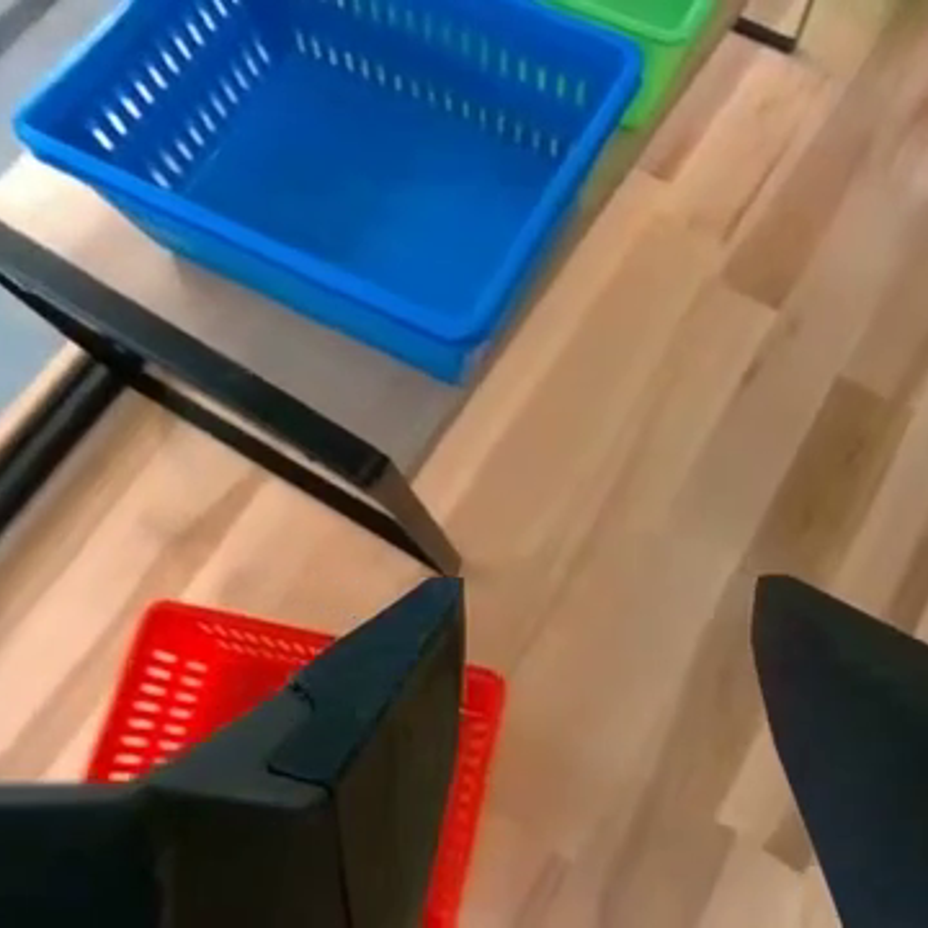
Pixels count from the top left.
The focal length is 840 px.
**Are the jaws nearer the blue basket at (x=344, y=145) or the red basket at (x=212, y=661)?**
blue basket

